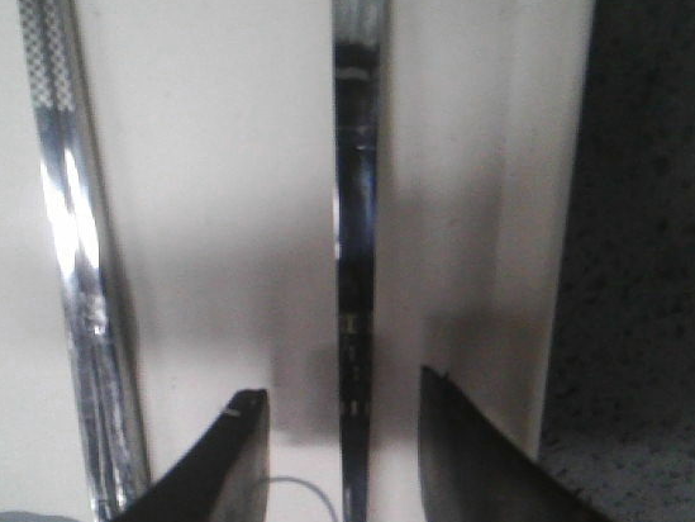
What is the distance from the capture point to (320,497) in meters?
0.14

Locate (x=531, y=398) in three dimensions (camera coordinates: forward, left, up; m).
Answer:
(0.131, -0.038, -0.029)

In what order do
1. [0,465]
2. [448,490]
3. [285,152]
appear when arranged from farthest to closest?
[0,465], [285,152], [448,490]

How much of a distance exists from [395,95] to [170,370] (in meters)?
0.07

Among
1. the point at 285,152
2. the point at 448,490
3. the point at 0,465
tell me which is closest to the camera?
the point at 448,490

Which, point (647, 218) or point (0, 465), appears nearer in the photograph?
point (647, 218)

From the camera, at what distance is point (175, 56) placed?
0.11m

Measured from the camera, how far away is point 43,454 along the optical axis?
0.14 metres

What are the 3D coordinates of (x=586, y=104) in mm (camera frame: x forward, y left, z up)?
(112, -42, 28)

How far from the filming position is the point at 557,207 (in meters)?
0.12

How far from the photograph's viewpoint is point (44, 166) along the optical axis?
11.8 centimetres

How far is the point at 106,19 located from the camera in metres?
0.11

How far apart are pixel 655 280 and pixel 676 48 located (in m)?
0.04

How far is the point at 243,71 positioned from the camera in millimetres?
112

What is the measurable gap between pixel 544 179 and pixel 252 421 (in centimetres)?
6.8

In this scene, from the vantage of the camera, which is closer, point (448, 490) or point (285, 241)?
point (448, 490)

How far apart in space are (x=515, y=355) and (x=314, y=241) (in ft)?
0.15

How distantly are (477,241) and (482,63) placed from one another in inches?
1.27

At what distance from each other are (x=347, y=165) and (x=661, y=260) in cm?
6.3

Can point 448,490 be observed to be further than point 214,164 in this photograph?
No

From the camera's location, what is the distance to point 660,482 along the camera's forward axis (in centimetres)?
13.7

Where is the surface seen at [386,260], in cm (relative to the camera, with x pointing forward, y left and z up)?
(12.2, -0.8, 0.0)

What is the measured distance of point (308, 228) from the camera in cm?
12.1
